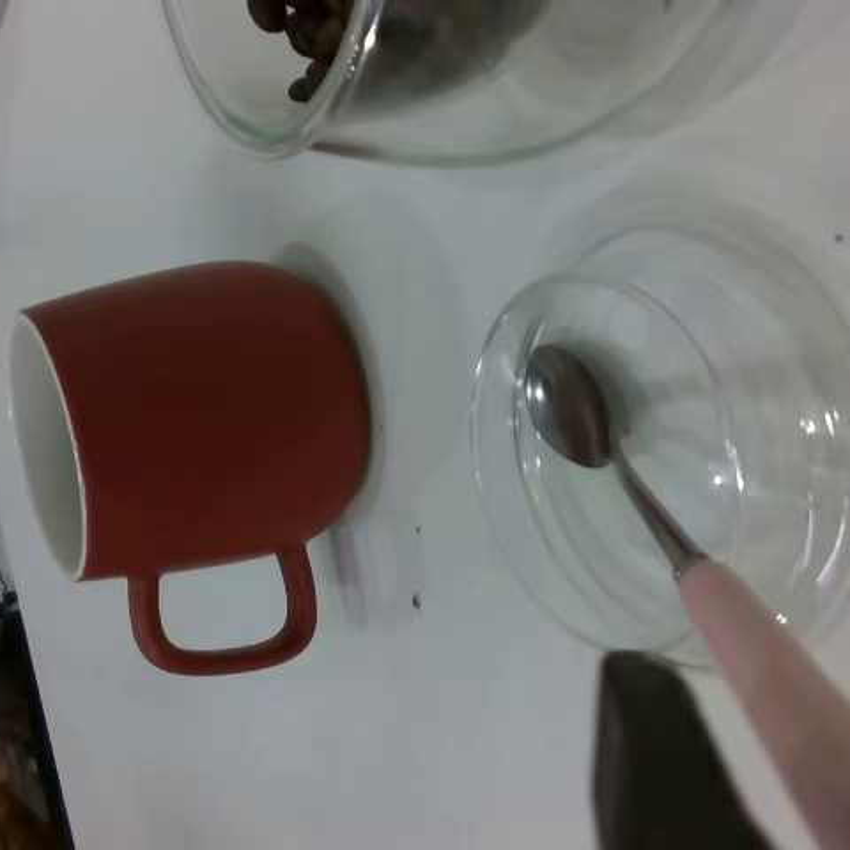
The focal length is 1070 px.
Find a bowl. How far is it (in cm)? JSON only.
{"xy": [432, 80], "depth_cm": 16.7}
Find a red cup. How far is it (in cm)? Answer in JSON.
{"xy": [188, 406], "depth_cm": 28.7}
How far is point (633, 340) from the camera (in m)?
0.223
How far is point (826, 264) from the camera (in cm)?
18.2
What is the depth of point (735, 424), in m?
0.205
